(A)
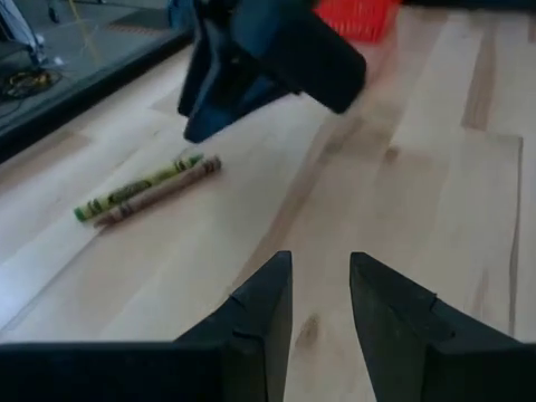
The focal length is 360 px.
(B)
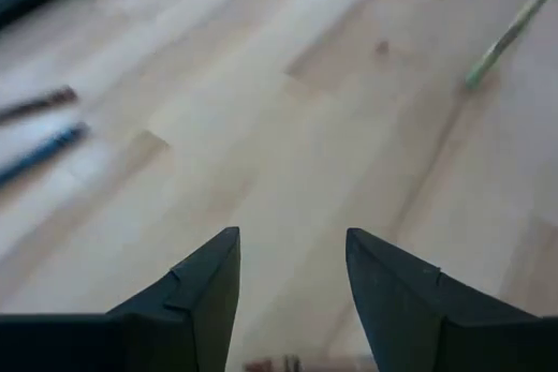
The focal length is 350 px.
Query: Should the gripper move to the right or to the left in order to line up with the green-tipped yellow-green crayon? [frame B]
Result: Right
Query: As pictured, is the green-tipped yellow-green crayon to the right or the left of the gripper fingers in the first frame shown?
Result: Left
